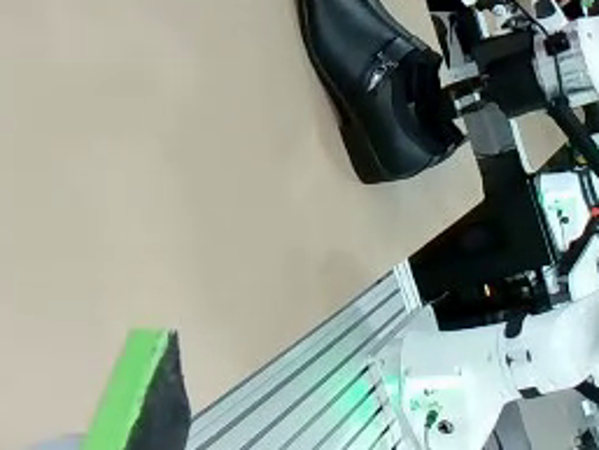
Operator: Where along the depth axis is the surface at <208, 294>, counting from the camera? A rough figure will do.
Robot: About 0.63m
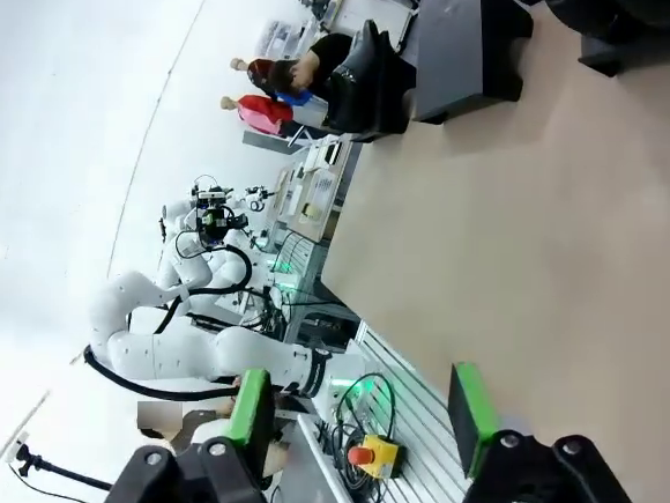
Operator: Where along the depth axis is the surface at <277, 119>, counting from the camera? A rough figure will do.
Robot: About 4.39m
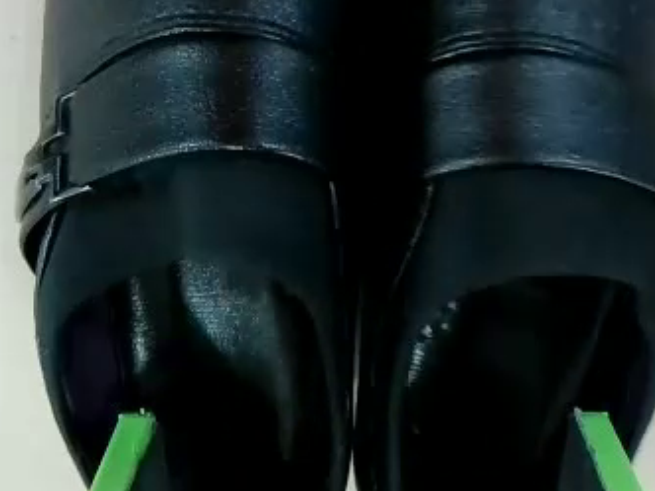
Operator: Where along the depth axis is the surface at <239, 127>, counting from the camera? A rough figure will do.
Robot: About 0.12m
